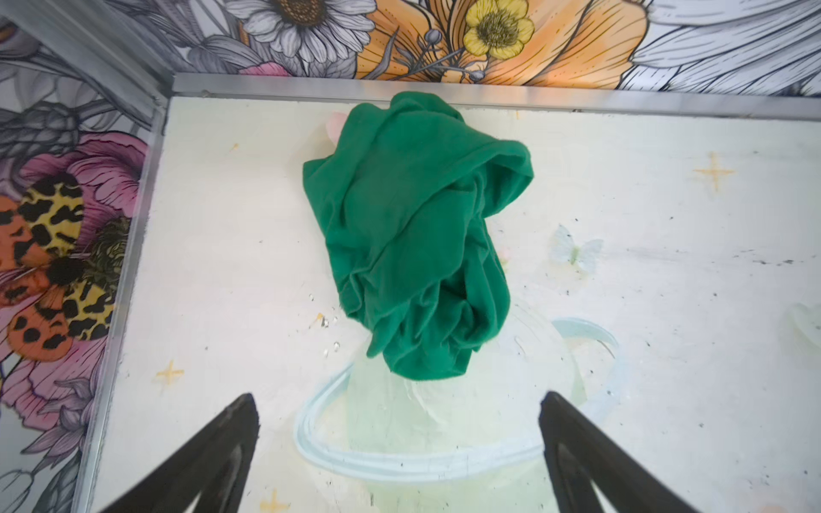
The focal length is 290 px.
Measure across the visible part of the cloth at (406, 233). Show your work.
Physical size ≈ 17.7 cm
Edges: (384, 359), (431, 94)
Apparent size = √((431 − 384)² + (359 − 94)²) = 269 px
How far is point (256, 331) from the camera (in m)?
0.253
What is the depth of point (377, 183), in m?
0.179
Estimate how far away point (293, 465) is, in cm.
23.5
